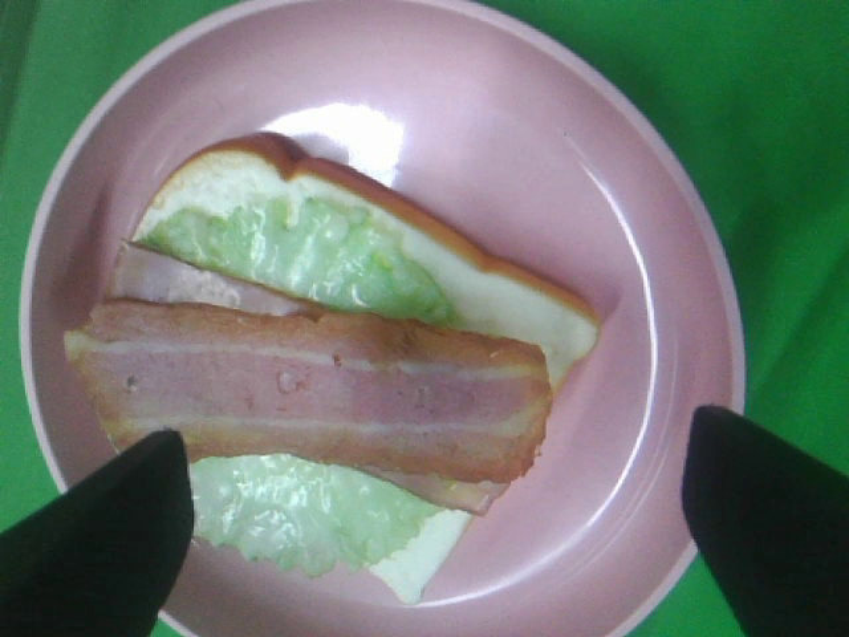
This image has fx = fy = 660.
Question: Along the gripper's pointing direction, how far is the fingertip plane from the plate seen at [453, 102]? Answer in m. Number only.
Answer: 0.097

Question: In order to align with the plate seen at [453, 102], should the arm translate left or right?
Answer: right

